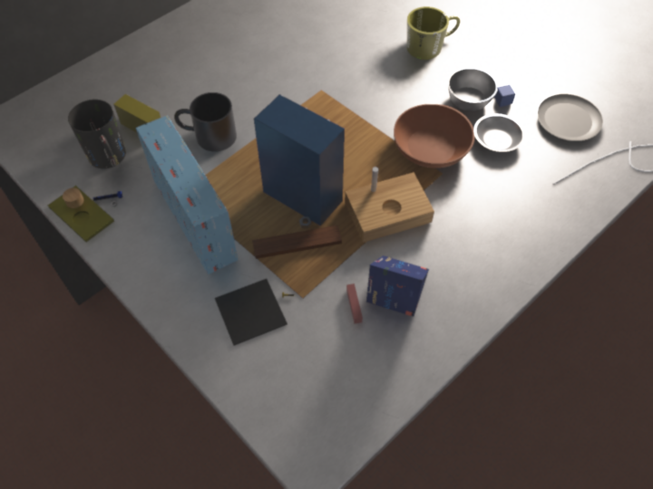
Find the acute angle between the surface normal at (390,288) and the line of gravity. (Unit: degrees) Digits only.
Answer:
90
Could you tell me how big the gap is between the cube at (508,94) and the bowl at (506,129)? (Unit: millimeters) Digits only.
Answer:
42
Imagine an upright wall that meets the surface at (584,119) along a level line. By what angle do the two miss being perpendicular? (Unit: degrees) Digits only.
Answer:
0
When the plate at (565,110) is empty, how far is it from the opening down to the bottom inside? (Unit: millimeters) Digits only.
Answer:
10
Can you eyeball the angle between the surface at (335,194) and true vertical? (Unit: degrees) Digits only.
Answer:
0
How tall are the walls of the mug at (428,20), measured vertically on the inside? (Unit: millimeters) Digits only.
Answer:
66
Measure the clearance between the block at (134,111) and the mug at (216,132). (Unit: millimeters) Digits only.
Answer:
29
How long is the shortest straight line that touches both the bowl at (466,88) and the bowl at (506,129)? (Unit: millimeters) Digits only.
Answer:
21
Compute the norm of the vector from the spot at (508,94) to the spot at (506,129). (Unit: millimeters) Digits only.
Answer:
78
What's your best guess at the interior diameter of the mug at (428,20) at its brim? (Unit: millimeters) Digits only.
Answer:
80
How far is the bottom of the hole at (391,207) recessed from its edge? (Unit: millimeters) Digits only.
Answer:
9
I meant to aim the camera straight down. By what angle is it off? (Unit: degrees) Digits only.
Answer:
33
